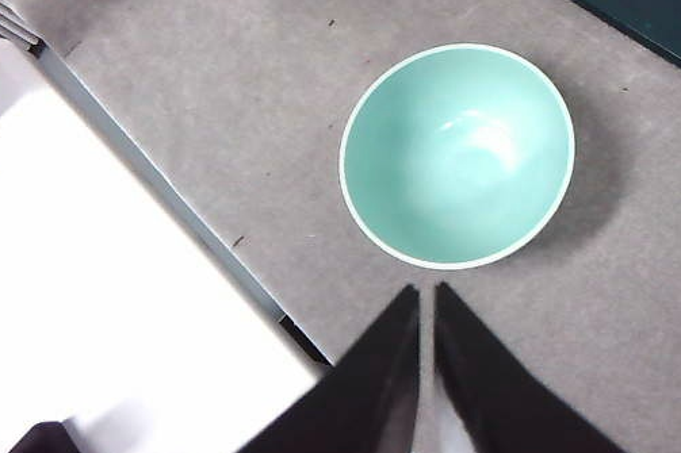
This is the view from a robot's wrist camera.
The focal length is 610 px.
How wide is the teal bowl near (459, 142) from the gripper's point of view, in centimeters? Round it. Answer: 12
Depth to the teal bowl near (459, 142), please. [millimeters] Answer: 358
